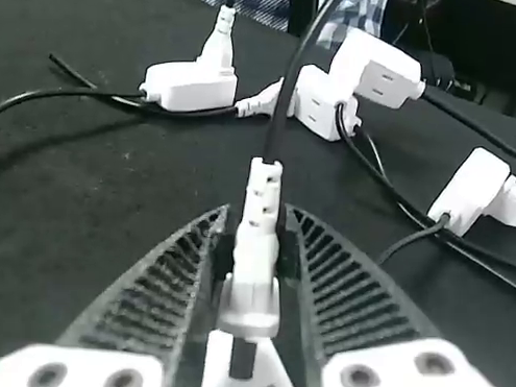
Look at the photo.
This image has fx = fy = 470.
Prompt: Suppose the photo fades out column by column, beginning on the right. Is the white plug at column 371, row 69 gone before the middle of the picture?
Response: yes

Prompt: After rotating this photo by 180 degrees, is the white connector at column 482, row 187 to the left or right of the white plug?
Response: left

Prompt: Which way should the gripper drift, left or right, to steer clear of the white connector?
Response: left

